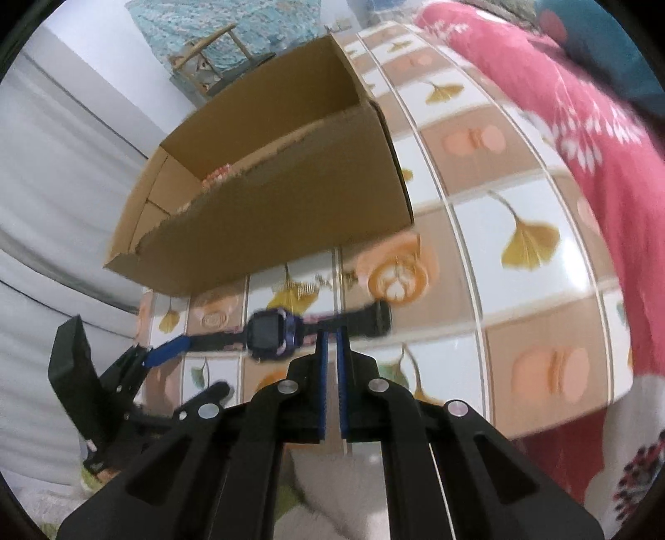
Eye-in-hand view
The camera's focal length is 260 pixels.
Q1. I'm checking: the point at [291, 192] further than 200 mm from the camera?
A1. Nope

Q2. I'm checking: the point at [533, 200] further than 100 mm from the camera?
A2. Yep

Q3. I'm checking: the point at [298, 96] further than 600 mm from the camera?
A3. Nope

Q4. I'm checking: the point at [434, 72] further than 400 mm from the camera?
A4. Nope

